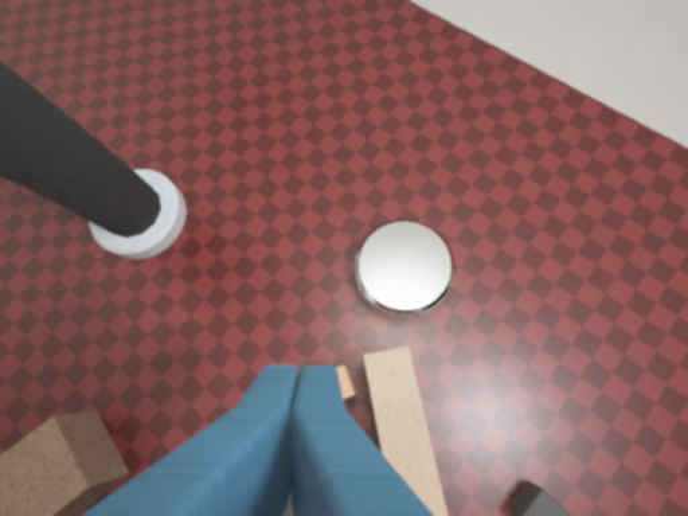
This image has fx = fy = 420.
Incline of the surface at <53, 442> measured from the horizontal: 0 degrees
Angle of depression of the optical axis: 72 degrees
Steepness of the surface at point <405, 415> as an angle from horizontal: 0 degrees
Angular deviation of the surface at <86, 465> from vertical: 1 degree
